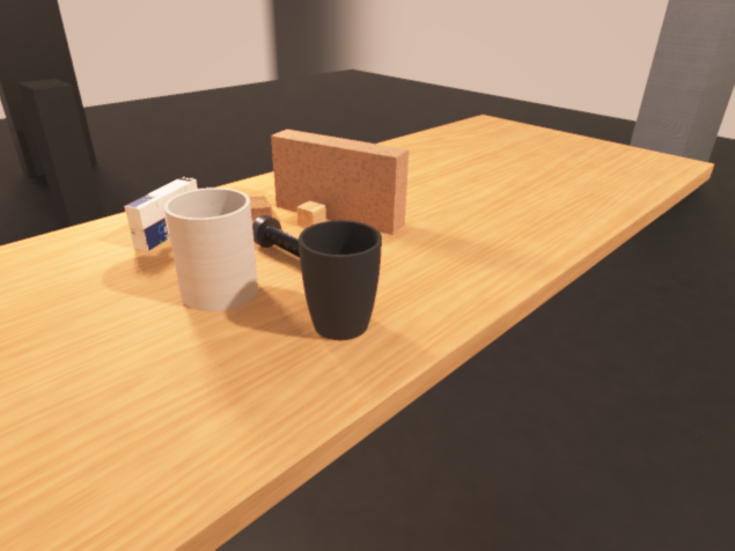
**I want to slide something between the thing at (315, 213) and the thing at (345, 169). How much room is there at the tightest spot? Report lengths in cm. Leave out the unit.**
1.0

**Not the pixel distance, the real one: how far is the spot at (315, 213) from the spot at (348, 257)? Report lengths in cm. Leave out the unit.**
26.4

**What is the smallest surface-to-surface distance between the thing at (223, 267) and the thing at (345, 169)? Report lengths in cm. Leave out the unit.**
15.3

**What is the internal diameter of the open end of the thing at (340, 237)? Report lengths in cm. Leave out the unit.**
6.7

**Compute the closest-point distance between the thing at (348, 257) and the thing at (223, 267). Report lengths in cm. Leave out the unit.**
6.7

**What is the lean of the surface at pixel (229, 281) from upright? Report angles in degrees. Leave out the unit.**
0

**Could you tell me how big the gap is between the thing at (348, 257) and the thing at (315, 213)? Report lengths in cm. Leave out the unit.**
18.1

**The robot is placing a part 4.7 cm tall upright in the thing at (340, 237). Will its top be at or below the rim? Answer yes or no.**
Yes

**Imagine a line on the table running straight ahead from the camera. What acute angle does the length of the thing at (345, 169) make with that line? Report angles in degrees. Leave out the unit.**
63

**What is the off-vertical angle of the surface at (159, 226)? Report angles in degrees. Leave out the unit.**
0

